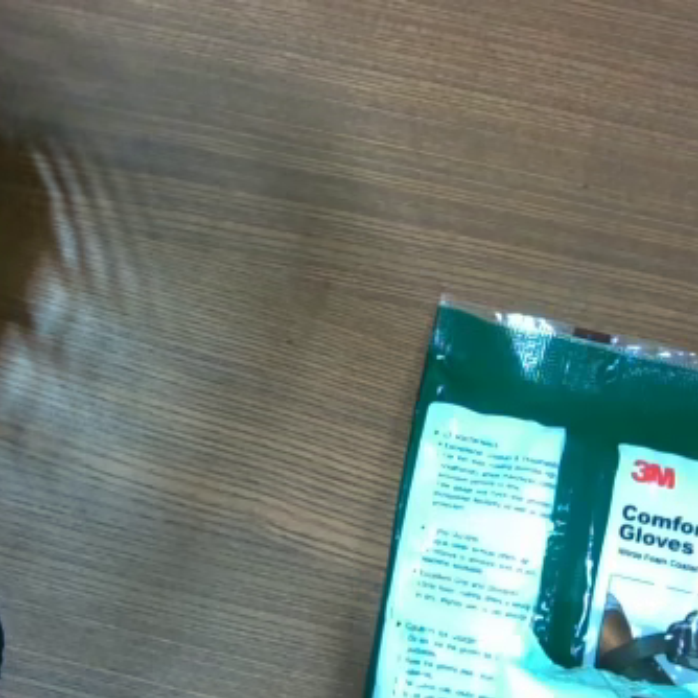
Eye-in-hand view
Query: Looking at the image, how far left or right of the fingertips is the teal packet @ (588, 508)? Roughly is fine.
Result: right 8 centimeters
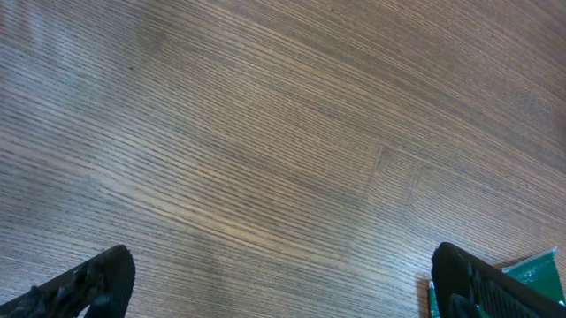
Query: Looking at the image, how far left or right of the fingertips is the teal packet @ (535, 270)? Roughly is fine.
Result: right 22 centimeters
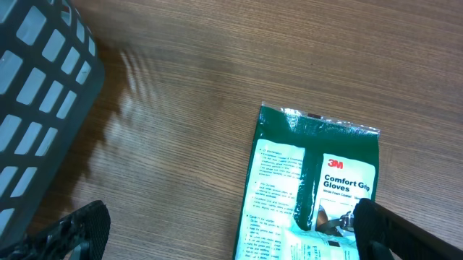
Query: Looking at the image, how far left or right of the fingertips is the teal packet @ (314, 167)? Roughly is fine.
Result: right 9 centimeters
